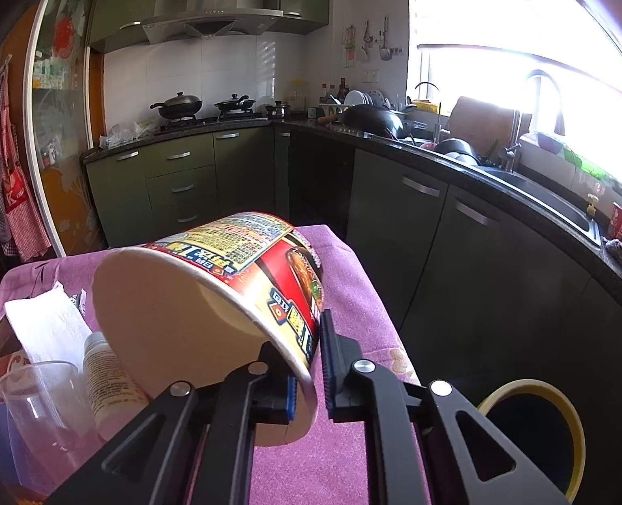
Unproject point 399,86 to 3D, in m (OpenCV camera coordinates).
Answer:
(0.499, -0.934, 1.110)

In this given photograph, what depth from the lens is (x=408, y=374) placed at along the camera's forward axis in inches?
6.45

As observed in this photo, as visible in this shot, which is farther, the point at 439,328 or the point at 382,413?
the point at 439,328

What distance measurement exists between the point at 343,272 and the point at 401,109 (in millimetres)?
1265

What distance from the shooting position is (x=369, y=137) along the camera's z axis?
30.23 inches

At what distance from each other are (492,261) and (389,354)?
17.07 inches

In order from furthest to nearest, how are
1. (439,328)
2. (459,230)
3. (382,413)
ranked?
1. (439,328)
2. (459,230)
3. (382,413)

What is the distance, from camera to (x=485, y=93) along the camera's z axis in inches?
29.77

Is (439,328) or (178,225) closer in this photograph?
(439,328)

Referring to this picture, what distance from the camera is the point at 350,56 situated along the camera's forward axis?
1.311 m

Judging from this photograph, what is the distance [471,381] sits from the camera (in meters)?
0.523

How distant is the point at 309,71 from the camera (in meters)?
1.671

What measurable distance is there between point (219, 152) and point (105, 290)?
59.46 inches

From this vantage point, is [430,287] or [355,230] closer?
[430,287]

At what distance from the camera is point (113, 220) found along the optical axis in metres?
1.230

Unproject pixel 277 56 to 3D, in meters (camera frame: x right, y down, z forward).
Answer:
(-0.264, -1.627, 1.586)

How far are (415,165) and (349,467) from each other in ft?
2.135

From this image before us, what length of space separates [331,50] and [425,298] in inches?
71.49

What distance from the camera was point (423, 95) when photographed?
104.1cm

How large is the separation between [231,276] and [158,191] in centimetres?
158.1

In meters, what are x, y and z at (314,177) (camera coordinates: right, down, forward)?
(0.015, -0.348, 1.121)

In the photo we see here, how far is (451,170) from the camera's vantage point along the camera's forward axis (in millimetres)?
491

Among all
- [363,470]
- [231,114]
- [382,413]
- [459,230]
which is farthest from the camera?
[231,114]
